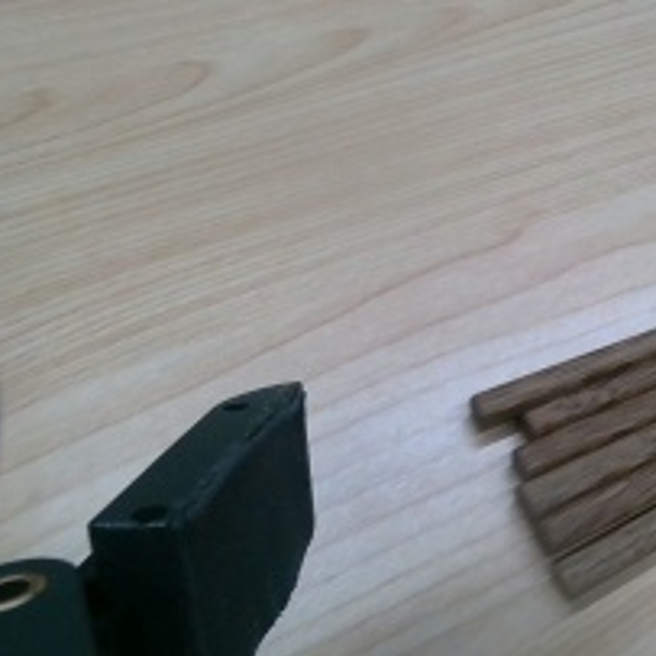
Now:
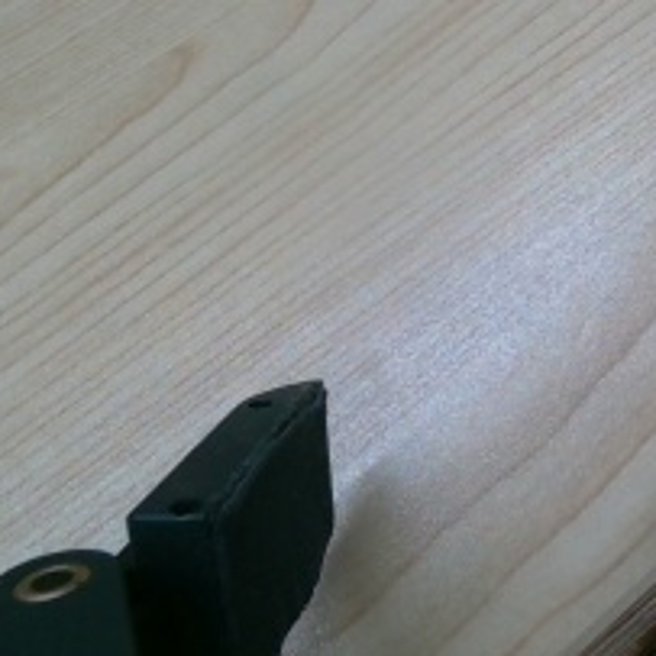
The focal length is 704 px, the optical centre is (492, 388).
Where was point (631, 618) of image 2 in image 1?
out of view
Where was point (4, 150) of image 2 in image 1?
[474, 1]
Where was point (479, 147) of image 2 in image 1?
out of view
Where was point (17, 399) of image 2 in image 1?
[489, 104]
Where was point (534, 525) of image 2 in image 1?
out of view
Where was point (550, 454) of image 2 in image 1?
out of view
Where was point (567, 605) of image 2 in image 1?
out of view
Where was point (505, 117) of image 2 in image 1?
out of view
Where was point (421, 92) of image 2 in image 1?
out of view
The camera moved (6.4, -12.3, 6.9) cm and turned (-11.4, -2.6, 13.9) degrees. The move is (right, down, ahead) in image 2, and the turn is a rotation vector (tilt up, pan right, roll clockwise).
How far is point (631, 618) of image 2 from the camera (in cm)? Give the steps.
In image 1: out of view, so can't triangulate
Estimated depth ≈ 10.3 cm
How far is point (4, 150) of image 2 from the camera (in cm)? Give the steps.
In image 1: (474, 1)
Lens distortion: small
With the camera's turn undone = (474, 1) rotated by (11.4, 2.6, -13.9) degrees = (381, -189)
Parallax in x = 381 − 4 = 377 px
Pixels from centre = 381 − 492 = -111 px
Depth = (focal length × move right − pixels from centre × move ahead) / parallax = (704 × 6.4 − (-111) × 6.9) / 377 = (4505.6 − (-765.9)) / 377 = 5271.5 / 377 = 14.0 cm
